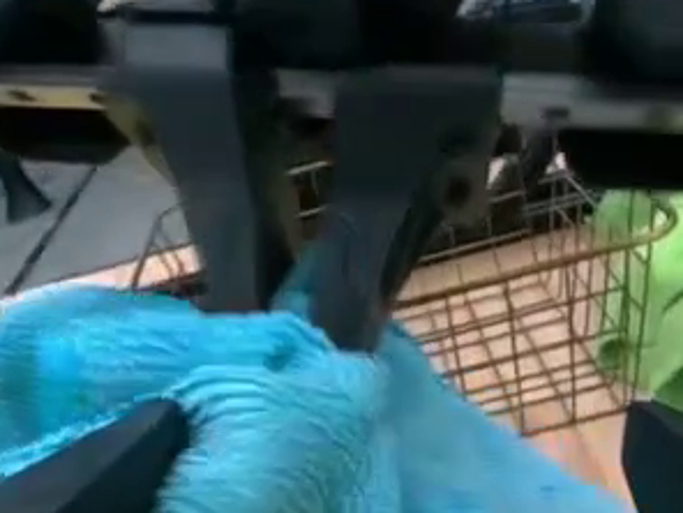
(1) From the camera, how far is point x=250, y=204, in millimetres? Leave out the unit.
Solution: 151
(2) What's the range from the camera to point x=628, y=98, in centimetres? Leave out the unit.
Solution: 14.1
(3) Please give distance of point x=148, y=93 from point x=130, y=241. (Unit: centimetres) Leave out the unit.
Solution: 328.9
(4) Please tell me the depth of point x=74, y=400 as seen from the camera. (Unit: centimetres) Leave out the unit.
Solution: 11.3
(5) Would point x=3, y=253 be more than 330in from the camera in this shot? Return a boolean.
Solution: false
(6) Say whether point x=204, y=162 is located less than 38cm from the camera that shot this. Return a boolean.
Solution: true
